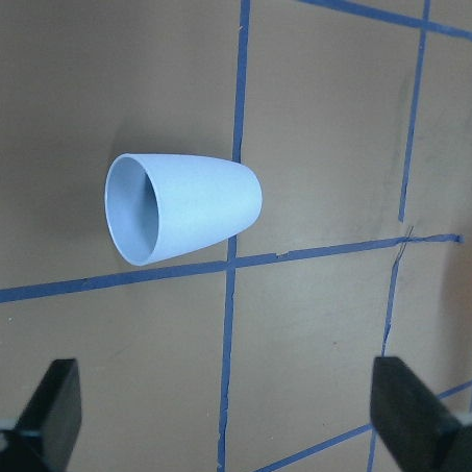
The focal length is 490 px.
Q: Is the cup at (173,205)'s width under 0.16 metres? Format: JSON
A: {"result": true}
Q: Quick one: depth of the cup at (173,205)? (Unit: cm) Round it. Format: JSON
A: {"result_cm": 32}
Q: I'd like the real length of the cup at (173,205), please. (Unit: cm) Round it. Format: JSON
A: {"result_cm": 12}
